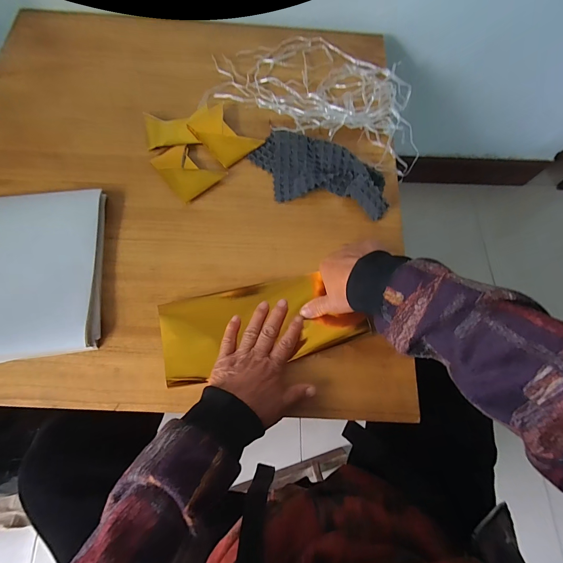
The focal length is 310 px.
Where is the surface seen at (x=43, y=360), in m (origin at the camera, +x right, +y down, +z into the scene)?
(-0.283, 0.094, 0.366)

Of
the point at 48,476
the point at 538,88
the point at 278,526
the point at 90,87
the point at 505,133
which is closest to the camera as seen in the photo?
the point at 278,526

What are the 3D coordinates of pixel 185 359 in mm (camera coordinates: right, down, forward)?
(-115, 92, 365)

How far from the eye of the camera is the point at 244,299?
0.401 metres

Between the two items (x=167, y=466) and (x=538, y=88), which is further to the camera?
(x=538, y=88)

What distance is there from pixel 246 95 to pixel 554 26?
0.728 m

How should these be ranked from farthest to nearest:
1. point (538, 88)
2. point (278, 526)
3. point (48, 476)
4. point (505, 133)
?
point (505, 133)
point (538, 88)
point (48, 476)
point (278, 526)

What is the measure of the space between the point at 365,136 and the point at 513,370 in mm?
401

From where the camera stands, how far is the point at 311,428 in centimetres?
77.0

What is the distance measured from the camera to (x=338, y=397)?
0.357 metres

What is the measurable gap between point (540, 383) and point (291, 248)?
0.294 meters

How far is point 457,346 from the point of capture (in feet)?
0.787

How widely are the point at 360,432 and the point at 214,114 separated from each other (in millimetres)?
535

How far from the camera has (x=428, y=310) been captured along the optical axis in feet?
0.815

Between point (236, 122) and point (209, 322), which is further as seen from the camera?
point (236, 122)

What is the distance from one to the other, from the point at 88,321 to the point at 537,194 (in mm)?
1322

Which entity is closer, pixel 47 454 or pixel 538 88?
pixel 47 454

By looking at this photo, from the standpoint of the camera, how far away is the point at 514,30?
0.727 m

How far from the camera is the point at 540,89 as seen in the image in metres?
0.755

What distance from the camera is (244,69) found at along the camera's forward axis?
1.711 ft

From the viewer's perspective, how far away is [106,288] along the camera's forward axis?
15.47 inches

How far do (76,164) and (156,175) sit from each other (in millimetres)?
122

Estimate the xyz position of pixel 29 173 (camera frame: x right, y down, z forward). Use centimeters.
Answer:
(-36.5, -15.6, 44.5)
